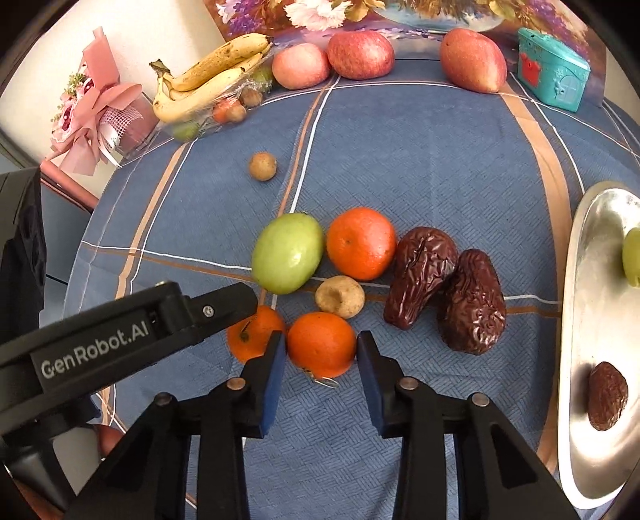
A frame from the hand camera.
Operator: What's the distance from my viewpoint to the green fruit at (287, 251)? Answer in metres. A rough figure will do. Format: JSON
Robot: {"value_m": 0.13}
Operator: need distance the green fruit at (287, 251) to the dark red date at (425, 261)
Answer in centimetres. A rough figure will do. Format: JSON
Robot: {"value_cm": 7}
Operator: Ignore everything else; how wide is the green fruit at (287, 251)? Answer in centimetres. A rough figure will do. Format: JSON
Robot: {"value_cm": 4}
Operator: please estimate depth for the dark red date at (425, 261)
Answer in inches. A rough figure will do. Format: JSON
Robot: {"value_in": 4}
